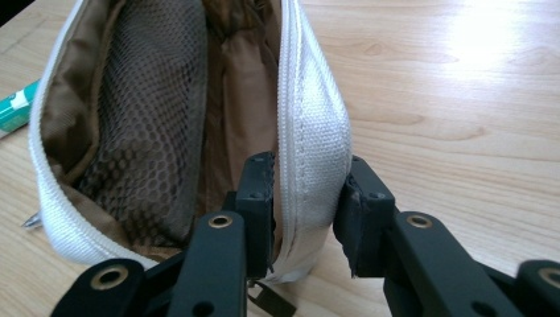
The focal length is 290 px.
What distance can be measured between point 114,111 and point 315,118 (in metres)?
0.10

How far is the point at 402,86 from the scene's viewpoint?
0.20 metres

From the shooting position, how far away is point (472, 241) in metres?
0.14

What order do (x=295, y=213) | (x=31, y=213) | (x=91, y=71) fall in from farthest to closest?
1. (x=31, y=213)
2. (x=91, y=71)
3. (x=295, y=213)

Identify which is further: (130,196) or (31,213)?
(31,213)

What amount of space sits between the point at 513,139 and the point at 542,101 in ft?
0.12

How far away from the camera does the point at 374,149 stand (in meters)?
0.18

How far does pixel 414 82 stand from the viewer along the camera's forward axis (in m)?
0.20

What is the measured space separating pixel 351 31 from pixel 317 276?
196 mm

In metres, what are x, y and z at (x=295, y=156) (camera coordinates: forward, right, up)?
(0.070, 0.004, 0.001)

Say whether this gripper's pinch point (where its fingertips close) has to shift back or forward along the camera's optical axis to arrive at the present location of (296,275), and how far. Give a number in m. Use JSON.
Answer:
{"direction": "forward", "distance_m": 0.026}

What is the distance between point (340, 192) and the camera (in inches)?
3.22

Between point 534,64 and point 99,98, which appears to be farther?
point 534,64

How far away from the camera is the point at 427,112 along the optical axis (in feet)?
0.60

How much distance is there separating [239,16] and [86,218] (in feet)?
0.69

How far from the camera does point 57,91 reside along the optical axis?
0.09 metres

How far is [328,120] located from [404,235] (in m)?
0.03

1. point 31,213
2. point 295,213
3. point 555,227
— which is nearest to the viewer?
point 295,213

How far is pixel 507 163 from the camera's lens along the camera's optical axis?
0.15 metres

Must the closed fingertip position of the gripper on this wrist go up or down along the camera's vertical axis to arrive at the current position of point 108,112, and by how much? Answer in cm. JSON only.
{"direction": "up", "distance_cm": 2.8}

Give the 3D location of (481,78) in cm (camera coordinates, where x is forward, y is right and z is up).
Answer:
(18.7, 13.3, 5.3)

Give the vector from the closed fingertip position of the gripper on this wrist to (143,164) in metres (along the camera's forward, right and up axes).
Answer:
(0.003, -0.063, 0.006)

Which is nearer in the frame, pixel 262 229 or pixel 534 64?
pixel 262 229

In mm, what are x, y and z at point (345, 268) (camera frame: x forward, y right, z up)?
(144, 34, -55)

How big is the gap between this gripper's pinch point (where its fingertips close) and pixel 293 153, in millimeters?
44

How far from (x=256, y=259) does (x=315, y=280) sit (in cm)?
8.0

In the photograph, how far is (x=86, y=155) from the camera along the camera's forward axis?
89 millimetres
